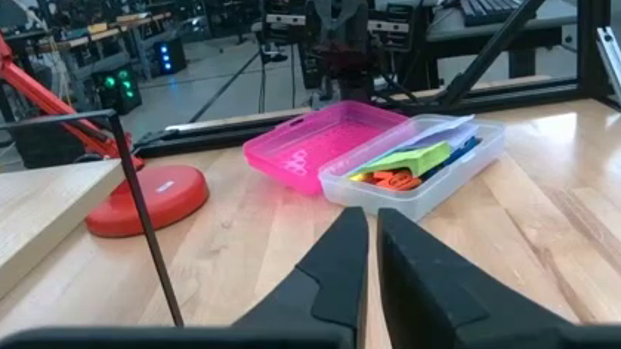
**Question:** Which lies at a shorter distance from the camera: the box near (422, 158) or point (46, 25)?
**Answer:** the box near (422, 158)

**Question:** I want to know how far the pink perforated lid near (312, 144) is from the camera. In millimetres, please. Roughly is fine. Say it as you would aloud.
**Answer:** six hundred seventy-four millimetres

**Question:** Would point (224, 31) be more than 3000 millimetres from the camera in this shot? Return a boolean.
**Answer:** true

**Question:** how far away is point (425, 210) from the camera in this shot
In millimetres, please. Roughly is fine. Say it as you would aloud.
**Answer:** four hundred seventy-four millimetres

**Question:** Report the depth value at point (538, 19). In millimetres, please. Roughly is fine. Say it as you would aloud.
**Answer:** one thousand fifty-five millimetres

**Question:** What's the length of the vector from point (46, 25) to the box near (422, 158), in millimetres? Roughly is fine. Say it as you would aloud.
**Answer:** four thousand seven hundred eighty-five millimetres

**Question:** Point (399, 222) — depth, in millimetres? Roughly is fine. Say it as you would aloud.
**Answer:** ninety-seven millimetres

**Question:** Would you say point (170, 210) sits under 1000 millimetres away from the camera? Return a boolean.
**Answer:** true

